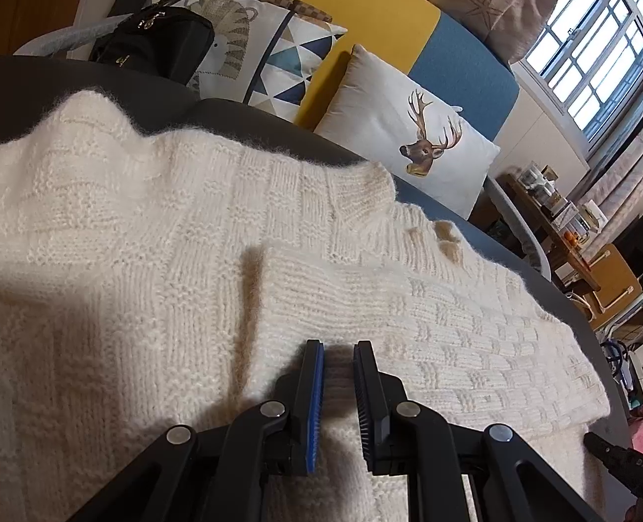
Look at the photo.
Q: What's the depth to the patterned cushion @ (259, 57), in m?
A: Roughly 0.534 metres.
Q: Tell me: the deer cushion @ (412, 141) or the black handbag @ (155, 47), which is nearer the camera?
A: The black handbag.
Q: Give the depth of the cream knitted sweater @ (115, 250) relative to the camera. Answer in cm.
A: Roughly 10.2 centimetres.
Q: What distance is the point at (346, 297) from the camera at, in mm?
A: Roughly 146 millimetres.
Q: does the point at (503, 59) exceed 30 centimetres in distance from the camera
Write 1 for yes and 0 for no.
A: 1
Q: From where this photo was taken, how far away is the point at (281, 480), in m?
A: Roughly 0.079 metres.
